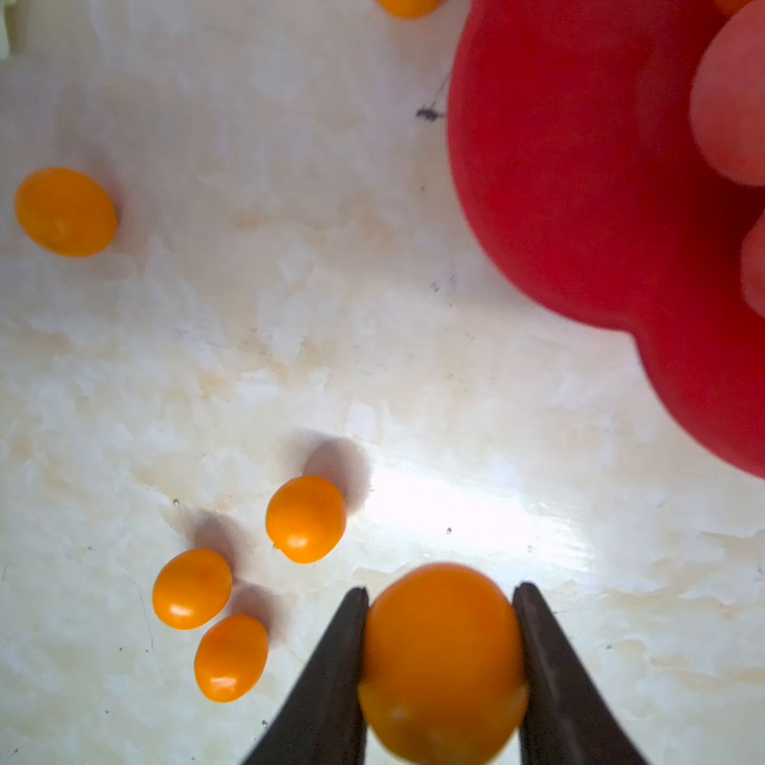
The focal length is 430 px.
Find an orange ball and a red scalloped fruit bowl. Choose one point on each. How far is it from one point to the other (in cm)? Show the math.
Orange ball: at (62, 205), depth ≈ 16.5 cm
Red scalloped fruit bowl: at (606, 218), depth ≈ 12.9 cm
Offset in the image plane ≈ 19.7 cm
Depth offset = 16.5 − 12.9 = 3.6 cm
Total distance = √(offset in the image plane² + depth offset²) = √(19.7² + 3.6²) = 20.0 cm
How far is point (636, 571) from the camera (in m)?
0.178
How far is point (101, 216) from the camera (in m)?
0.175
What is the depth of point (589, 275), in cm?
11.9
